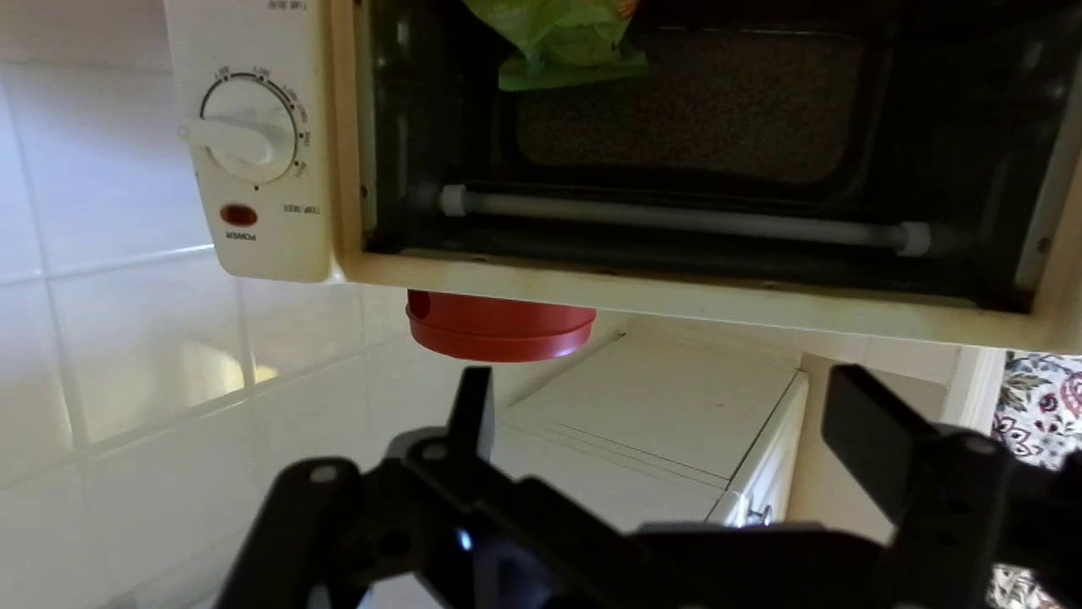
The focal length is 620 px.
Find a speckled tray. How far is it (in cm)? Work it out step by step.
Pixel: (738, 108)
Edge pixels: (553, 90), (850, 112)
Apparent size = √((850 − 553)² + (112 − 90)²) = 298 px
Actual size ≈ 20.3 cm
Distance = focal length × actual size ÷ apparent size = 620 × 20.3 ÷ 298 = 42.2 cm
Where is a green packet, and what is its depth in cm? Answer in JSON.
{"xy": [565, 32], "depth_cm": 30.0}
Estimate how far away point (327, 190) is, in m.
0.253
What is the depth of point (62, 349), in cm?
35.7
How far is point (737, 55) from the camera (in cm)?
42.1
